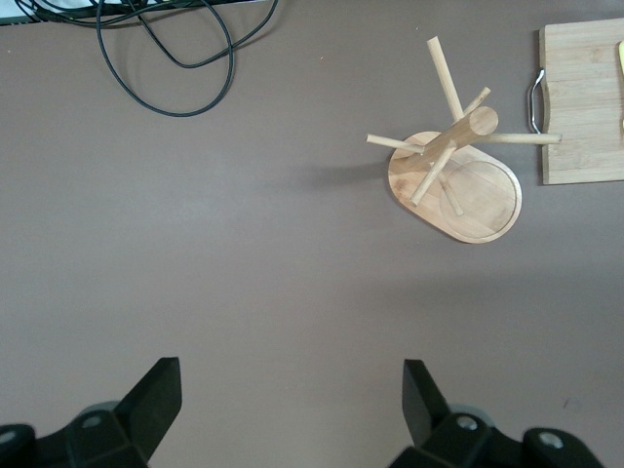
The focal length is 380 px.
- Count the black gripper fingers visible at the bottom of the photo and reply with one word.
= Two
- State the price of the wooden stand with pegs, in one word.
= Unknown
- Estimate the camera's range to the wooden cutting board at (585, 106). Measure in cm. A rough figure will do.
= 57
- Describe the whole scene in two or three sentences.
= A plain grey-brown surface is seen from above, with a wooden stand with several pegs near the upper right and part of a wooden board with a metal handle at the right edge. Black cables are looped at the upper left. Two black gripper fingers reach in from the bottom of the view.
